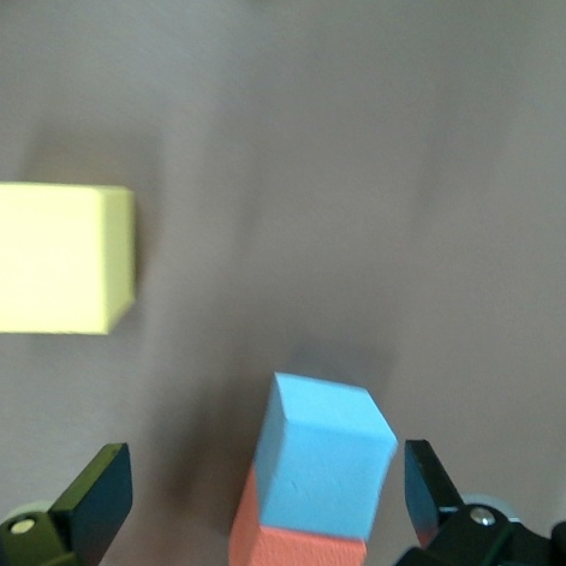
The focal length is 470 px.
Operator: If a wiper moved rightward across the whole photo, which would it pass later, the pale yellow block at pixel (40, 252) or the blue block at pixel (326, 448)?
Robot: The blue block
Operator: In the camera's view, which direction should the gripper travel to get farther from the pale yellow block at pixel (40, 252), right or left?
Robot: Right
